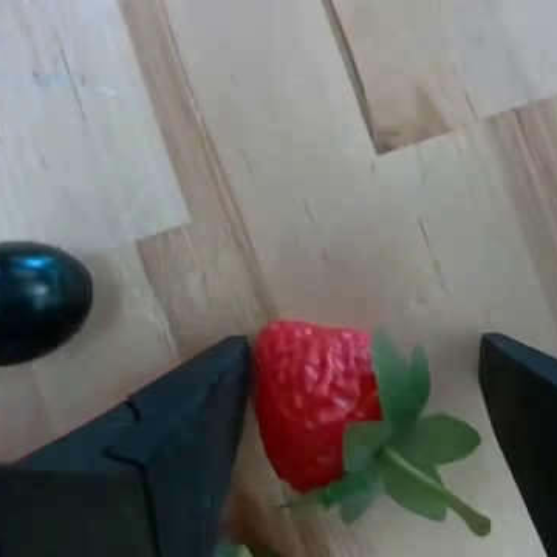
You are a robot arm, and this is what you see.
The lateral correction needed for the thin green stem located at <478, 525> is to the right.
